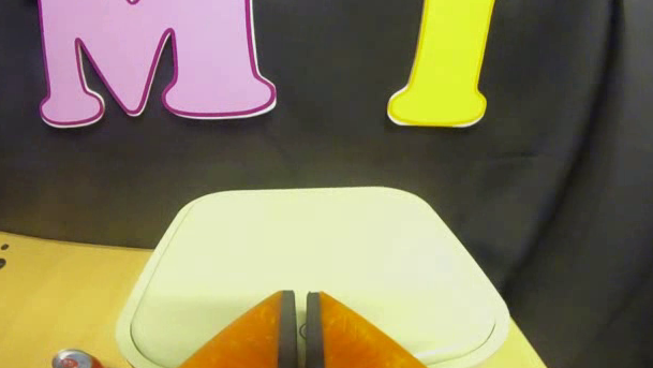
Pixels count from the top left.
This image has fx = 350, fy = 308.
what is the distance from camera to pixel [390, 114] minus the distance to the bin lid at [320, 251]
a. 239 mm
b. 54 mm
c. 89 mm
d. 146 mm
a. 239 mm

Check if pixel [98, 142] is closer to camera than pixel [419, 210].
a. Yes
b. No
b. No

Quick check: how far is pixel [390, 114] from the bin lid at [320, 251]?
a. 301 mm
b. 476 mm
a. 301 mm

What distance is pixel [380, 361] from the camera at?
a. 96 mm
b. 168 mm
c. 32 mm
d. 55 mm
a. 96 mm

